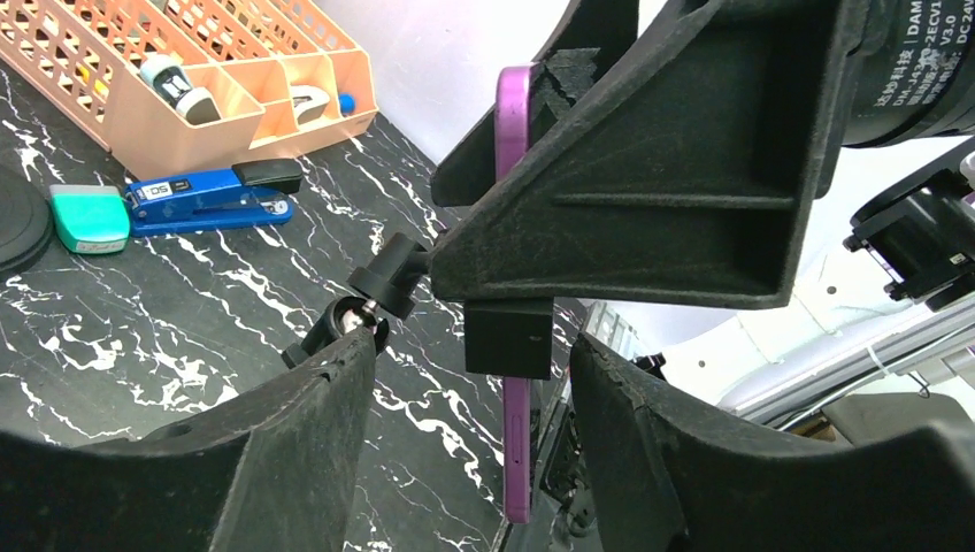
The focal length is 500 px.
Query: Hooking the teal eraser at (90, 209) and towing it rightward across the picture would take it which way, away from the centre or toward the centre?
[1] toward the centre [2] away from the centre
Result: [1] toward the centre
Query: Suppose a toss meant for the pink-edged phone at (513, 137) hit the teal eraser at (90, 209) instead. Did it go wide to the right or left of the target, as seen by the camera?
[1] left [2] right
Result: [1] left
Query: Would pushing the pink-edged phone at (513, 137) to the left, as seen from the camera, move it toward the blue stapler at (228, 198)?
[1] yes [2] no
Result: [1] yes
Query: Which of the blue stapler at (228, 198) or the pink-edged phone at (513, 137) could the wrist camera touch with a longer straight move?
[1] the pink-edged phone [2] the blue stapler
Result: [2] the blue stapler
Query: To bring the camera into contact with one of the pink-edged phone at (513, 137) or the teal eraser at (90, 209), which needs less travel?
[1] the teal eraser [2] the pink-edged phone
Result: [2] the pink-edged phone
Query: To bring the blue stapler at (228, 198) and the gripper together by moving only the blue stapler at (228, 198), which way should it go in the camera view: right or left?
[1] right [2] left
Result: [1] right
